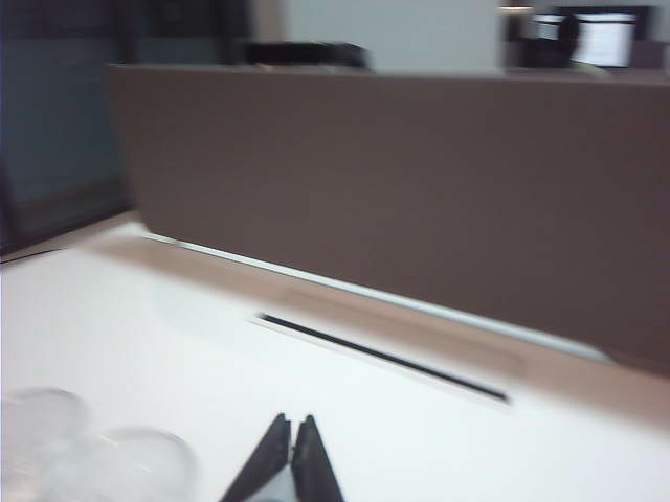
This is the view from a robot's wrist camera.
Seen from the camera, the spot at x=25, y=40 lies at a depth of 8.9 feet.
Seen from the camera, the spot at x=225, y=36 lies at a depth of 13.1 feet.
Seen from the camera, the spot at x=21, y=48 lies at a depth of 8.8 feet.
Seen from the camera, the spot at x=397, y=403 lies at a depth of 1.8 feet.
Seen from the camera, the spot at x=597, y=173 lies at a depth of 1.8 feet.
